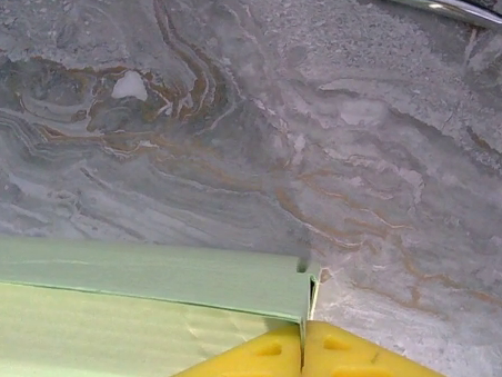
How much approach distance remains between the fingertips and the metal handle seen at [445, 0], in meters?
roughly 0.18 m

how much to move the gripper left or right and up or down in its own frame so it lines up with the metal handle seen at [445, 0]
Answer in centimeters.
right: 8 cm and up: 6 cm

